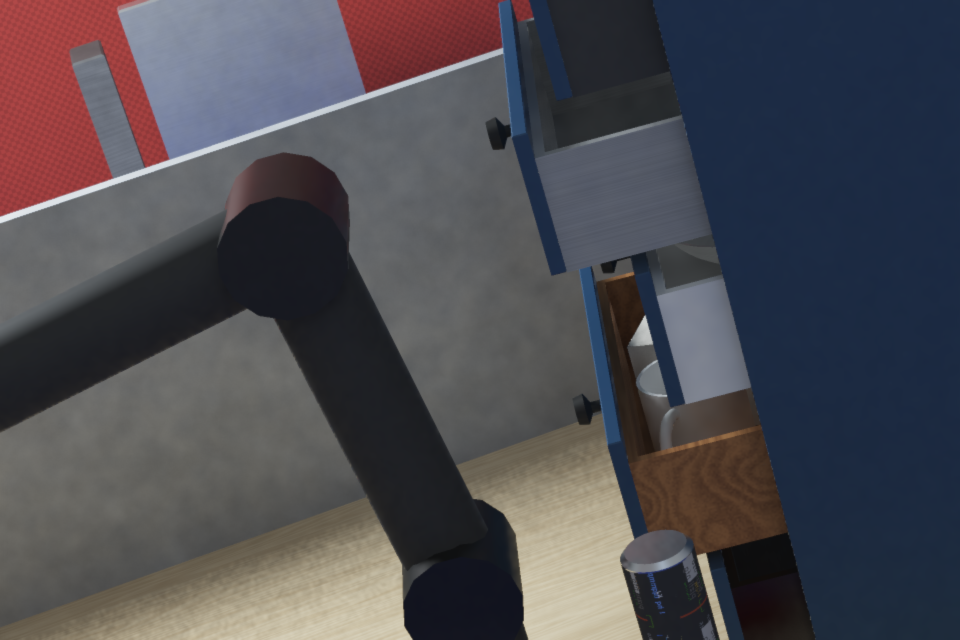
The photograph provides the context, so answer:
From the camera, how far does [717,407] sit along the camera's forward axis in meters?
1.826

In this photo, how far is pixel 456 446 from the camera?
7.707 feet

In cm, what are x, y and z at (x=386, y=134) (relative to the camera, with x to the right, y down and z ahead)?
(-9.3, -18.5, 222.1)

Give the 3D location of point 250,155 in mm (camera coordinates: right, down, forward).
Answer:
(-227, -163, 2198)

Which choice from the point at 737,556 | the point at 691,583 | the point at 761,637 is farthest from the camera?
the point at 737,556

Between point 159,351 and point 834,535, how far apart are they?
54.0cm

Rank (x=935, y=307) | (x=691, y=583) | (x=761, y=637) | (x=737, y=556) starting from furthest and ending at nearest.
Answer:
1. (x=737, y=556)
2. (x=761, y=637)
3. (x=935, y=307)
4. (x=691, y=583)

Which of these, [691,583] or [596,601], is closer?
[691,583]

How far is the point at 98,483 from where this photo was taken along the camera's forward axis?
2.277 meters

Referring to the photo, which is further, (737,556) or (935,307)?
(737,556)

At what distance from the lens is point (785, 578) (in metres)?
1.765

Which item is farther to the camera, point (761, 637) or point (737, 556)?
point (737, 556)

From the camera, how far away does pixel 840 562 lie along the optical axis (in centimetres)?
173.5

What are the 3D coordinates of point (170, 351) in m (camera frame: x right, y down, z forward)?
(-0.313, 0.032, 2.247)

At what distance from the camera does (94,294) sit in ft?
5.219

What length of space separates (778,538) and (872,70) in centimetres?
56.1

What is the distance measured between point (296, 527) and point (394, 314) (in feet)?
0.819

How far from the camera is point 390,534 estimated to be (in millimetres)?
1675

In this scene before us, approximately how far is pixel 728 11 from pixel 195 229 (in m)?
0.409

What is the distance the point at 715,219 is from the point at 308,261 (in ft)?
0.988

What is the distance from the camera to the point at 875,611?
1752mm

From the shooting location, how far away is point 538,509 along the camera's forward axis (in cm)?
221.4

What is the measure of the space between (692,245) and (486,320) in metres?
0.468
